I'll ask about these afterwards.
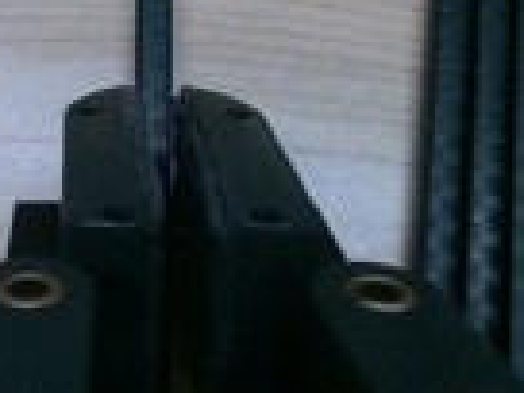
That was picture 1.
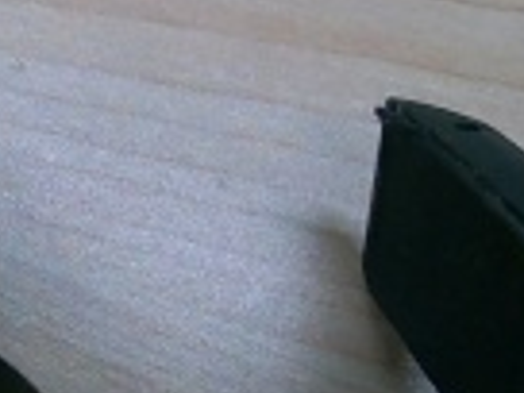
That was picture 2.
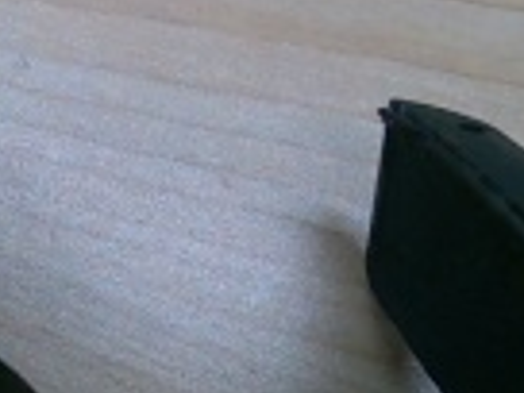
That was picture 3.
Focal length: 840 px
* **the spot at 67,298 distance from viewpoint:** 103 millimeters
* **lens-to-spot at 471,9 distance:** 135 millimeters
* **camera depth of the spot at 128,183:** 112 millimeters
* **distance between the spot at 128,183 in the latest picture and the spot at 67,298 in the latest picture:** 18 millimeters
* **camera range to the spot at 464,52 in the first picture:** 130 millimeters
